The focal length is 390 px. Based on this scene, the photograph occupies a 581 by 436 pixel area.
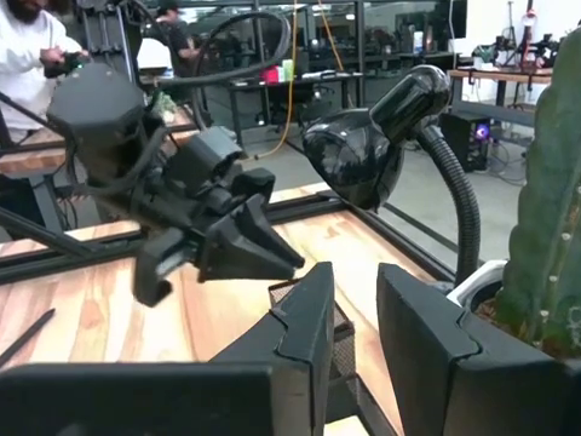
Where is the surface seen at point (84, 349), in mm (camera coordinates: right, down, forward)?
(-251, 160, 503)

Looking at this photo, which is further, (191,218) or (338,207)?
(338,207)

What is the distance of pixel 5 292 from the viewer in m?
0.644

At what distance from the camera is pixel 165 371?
0.035 meters

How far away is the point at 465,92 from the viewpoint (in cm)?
343.1

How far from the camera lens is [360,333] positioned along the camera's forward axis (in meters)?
0.475

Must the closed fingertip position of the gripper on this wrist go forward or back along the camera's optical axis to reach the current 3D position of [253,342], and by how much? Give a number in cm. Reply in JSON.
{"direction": "back", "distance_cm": 4.3}

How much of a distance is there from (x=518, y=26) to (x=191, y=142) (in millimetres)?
4019

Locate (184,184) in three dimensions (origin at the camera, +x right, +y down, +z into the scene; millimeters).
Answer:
(-88, -28, 338)

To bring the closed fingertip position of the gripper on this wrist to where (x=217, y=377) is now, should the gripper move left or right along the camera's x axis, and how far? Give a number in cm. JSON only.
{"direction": "left", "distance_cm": 2.7}

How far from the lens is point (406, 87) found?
15.36 inches

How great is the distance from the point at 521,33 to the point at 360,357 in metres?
3.930

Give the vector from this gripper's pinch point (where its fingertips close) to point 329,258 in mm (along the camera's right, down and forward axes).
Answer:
(46, 49, 539)

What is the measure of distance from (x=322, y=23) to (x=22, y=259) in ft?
13.398

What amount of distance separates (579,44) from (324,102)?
149.77 inches

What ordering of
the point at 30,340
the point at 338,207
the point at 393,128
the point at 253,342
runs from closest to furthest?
the point at 253,342 < the point at 393,128 < the point at 30,340 < the point at 338,207

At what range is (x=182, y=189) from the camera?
1.109ft

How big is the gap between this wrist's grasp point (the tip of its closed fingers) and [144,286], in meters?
0.222

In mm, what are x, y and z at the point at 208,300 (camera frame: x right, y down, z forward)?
(-115, 117, 573)

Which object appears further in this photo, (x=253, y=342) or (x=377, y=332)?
(x=377, y=332)

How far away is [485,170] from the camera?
3.328 m

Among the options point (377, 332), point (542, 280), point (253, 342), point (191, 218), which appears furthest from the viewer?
point (377, 332)

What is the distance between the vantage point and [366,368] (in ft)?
1.392

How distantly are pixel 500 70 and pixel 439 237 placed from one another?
65.82 inches

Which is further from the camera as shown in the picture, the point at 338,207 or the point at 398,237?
the point at 338,207

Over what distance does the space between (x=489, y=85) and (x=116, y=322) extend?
3.743 metres

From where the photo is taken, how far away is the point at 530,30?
10.571 feet
